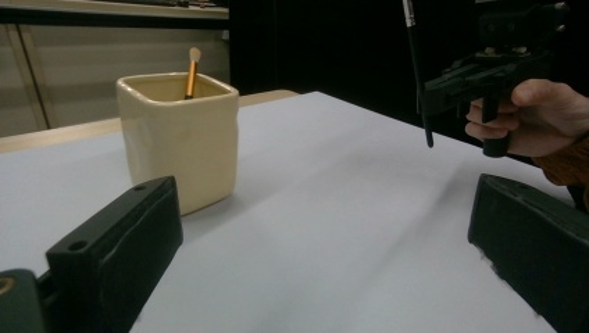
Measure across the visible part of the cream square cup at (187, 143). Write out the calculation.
Physical size ≈ 9.4 cm
Endpoints: (125, 143), (236, 143)
Size in pixels = 236 - 125 = 111 px
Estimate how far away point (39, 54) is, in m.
1.127
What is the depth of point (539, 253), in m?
0.062
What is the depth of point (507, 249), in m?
0.071
